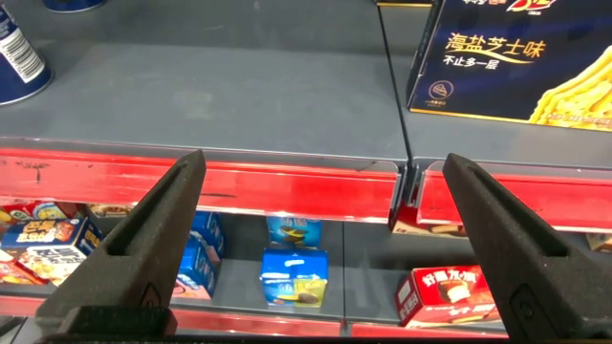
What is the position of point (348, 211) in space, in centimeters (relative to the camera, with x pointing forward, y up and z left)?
(23.6, -3.1, -3.3)

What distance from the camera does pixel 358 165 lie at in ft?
0.728

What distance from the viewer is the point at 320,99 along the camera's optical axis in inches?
10.50

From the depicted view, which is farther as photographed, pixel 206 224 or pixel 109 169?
pixel 206 224

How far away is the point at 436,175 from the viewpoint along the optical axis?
0.216m

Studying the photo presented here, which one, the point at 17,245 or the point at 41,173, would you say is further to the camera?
the point at 17,245

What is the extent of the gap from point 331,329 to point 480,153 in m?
0.456

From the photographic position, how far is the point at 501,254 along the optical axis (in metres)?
0.088

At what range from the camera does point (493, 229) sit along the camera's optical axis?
9.2cm

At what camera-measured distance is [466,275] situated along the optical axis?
48.2 centimetres

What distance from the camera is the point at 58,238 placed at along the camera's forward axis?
0.471 metres

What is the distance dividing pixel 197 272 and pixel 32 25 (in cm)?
38.4

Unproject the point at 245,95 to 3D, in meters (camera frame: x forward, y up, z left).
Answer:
(0.270, 0.066, 0.051)

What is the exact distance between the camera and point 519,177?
21.5 centimetres

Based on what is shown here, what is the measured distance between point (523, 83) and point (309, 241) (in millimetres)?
459

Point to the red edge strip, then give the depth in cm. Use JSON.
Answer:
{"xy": [287, 177], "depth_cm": 22.3}

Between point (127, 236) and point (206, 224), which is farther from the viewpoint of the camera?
point (206, 224)

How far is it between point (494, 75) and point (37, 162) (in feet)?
1.106
